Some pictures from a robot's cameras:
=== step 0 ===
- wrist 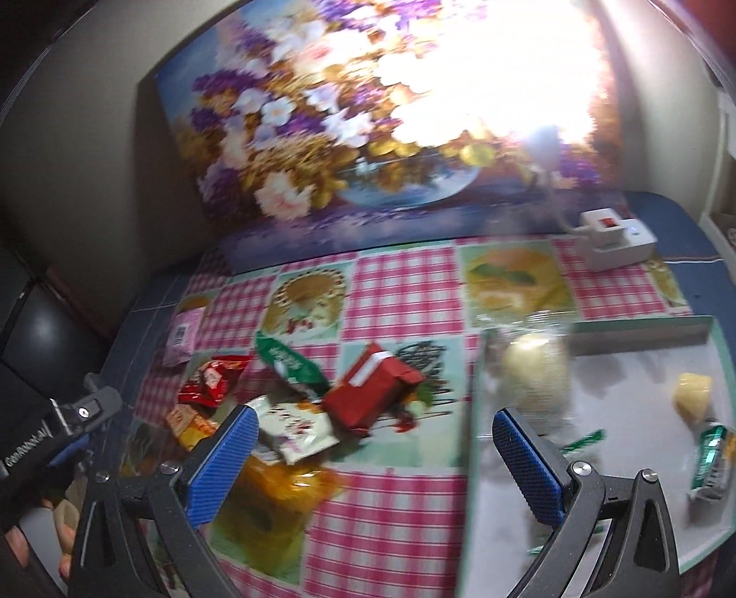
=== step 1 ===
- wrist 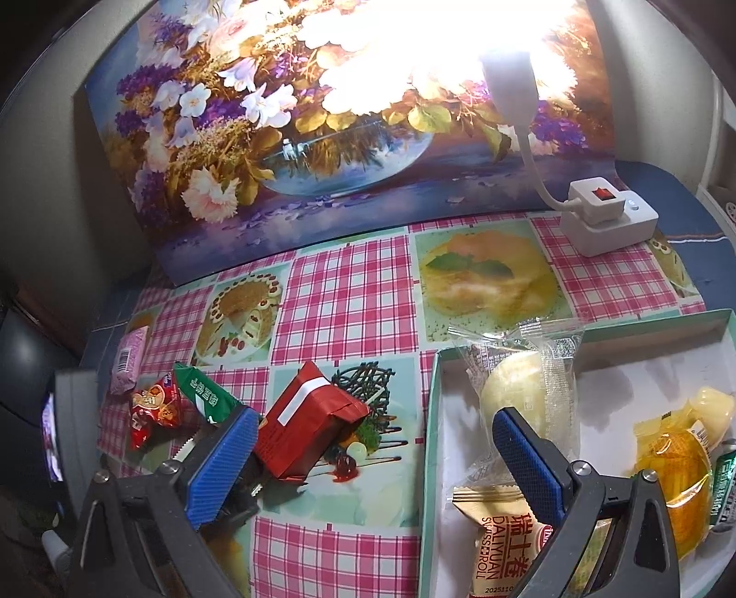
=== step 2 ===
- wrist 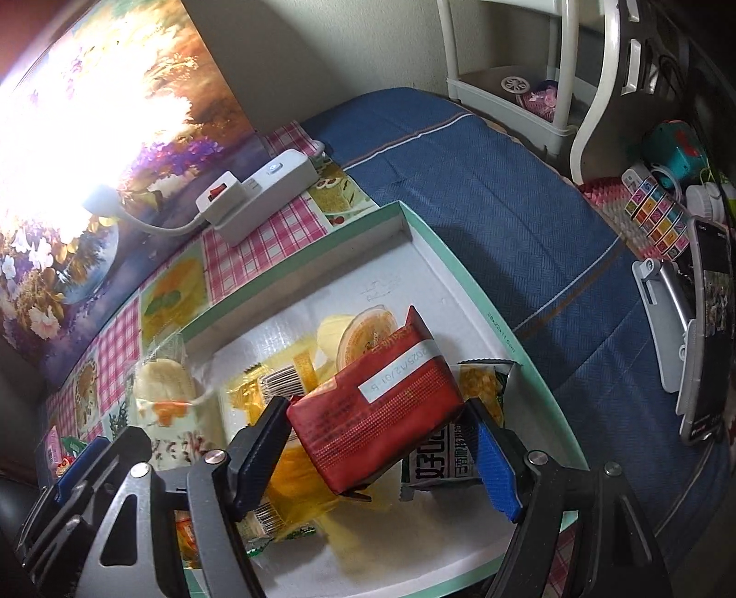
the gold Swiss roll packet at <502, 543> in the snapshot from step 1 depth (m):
0.085
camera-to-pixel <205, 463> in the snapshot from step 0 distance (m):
0.068
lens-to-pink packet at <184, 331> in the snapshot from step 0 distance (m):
0.344
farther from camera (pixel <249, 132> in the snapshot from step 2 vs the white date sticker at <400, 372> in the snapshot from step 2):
pixel <249, 132> in the snapshot from step 2
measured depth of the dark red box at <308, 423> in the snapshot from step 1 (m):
0.165
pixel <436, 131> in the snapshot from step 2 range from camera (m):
0.259
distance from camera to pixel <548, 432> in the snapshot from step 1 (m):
0.100
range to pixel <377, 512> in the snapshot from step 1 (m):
0.147
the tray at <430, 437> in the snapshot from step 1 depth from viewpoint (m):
0.138
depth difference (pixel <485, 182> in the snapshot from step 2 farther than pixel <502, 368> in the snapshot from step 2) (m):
0.081
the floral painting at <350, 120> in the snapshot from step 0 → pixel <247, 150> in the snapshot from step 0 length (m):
0.144
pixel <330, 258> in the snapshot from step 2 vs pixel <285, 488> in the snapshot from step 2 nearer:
pixel <285, 488> in the snapshot from step 2
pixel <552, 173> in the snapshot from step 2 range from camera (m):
0.210
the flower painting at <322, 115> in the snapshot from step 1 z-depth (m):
0.199
